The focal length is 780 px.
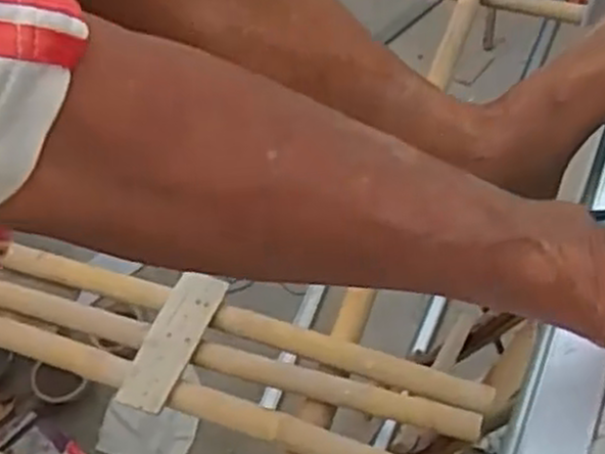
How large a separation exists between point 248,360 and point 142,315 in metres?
0.283

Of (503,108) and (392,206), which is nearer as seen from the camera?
(392,206)

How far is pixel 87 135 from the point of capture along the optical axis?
0.839ft

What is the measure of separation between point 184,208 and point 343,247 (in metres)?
0.059

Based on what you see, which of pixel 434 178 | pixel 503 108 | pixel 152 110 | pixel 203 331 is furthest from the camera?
pixel 203 331

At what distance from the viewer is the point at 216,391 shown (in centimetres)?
165.9

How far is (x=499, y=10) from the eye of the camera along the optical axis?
8.024 feet

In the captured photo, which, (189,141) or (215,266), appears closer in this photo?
(189,141)

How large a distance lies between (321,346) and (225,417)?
250 mm

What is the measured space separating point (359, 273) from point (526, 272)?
63 millimetres

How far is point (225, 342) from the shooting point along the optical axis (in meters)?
1.706

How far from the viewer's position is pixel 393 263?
0.949ft

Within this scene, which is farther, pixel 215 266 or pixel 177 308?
pixel 177 308

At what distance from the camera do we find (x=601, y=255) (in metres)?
0.287

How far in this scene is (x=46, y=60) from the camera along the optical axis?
0.236 metres

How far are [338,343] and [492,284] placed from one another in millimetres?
1407

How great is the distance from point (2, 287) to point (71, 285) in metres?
0.155

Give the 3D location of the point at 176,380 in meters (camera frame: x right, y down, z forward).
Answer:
(-0.265, 0.324, 1.663)

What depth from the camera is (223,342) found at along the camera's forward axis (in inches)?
67.24

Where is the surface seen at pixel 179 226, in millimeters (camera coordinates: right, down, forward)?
(-43, 0, 275)

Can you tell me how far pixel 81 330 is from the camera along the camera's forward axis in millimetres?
1788

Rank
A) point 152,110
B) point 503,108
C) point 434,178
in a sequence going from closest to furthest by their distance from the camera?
point 152,110, point 434,178, point 503,108

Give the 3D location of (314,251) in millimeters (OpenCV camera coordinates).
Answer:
(4, 9, 286)
